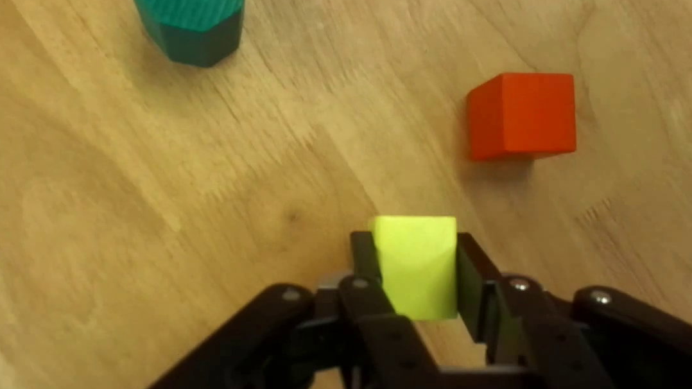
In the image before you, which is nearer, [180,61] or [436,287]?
[436,287]

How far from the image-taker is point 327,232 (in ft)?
0.655

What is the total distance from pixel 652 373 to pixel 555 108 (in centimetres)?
11.5

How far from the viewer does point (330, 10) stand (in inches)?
8.06

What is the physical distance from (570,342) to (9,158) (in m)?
0.193

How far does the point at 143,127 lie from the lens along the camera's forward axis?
184 mm

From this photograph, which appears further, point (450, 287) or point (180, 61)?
point (180, 61)

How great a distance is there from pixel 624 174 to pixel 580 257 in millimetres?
47

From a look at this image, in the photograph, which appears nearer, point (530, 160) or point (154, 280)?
point (154, 280)

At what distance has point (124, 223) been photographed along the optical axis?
18.1cm

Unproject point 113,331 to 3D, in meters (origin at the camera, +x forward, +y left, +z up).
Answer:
(0.178, 0.091, -0.053)

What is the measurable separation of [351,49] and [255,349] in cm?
14.6

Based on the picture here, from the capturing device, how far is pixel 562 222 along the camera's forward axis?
226 millimetres

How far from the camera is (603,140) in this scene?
23.3 centimetres

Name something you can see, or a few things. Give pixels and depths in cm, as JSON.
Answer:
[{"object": "yellow block", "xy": [416, 271], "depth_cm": 14.9}, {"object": "red-orange block", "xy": [531, 115], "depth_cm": 19.2}, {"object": "green many-sided block", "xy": [191, 20], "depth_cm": 15.4}]

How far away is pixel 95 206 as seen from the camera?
0.587 ft

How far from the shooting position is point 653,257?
23.7cm

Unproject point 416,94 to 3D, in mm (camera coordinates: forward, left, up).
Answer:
(212, -31, 44)
